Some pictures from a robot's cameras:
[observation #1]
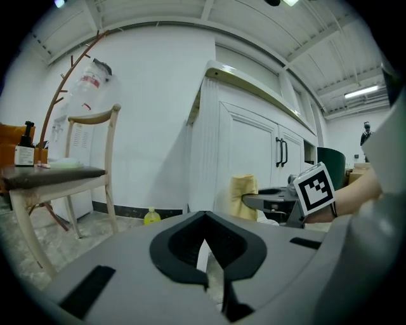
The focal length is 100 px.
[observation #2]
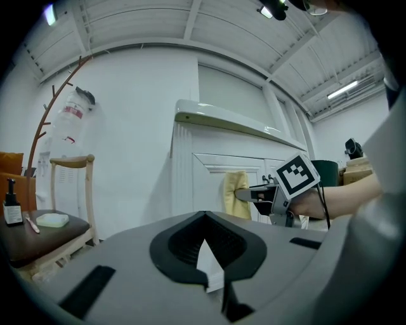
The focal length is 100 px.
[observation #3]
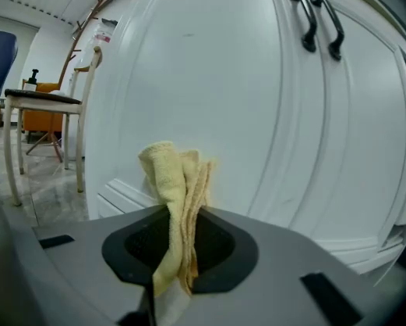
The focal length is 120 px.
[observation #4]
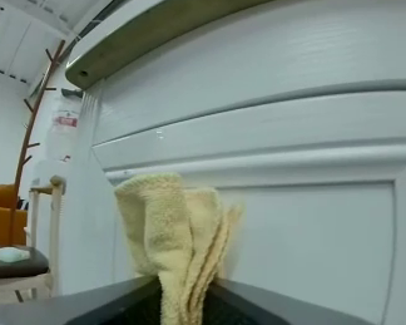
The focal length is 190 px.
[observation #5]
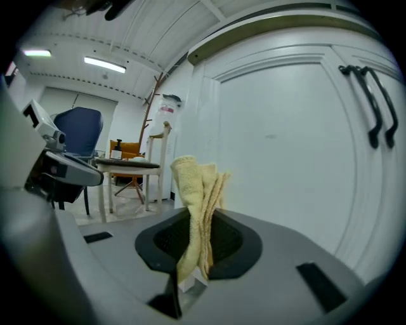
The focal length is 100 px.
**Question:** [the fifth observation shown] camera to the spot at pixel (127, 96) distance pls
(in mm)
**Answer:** 2708 mm

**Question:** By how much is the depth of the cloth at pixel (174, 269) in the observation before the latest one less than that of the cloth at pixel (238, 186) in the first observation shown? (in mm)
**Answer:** 138 mm

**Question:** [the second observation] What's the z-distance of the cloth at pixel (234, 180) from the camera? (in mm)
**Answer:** 254 mm

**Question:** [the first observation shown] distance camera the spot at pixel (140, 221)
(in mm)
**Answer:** 579 mm

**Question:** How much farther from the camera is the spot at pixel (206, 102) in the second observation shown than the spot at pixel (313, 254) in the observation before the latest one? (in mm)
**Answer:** 1029 mm

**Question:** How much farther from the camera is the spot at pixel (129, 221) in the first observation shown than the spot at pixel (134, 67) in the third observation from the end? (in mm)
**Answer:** 427 mm

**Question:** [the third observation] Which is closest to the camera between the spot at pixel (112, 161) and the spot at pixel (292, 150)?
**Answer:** The spot at pixel (292, 150)

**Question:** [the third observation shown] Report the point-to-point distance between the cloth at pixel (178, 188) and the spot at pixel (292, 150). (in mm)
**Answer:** 111 mm

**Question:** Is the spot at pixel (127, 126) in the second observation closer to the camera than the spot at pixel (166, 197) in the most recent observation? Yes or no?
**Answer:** Yes

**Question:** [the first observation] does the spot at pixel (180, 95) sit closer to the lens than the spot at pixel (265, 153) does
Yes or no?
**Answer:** No

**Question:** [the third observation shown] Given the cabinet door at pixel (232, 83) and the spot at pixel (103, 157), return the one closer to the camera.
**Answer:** The cabinet door at pixel (232, 83)

